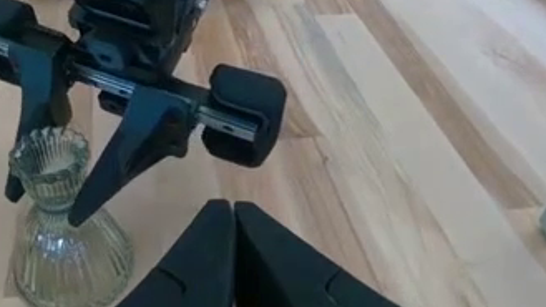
Roughly how far is pixel <40, 118> from pixel <145, 264> in the actual scene (centimetres)? Leave out the unit.
10.4
How far back from the lens is pixel <110, 148> (centimetres)? Leave out the unit.
26.6
Does the camera see pixel <145, 264> at a greater distance than pixel <40, 118>? (Y/N)
Y
Would you say pixel <193, 190> or pixel <30, 216> is farther from the camera?
pixel <193, 190>
Let me know the depth of pixel <17, 226>. Give it in centimetres. Leave out the unit.
31.8
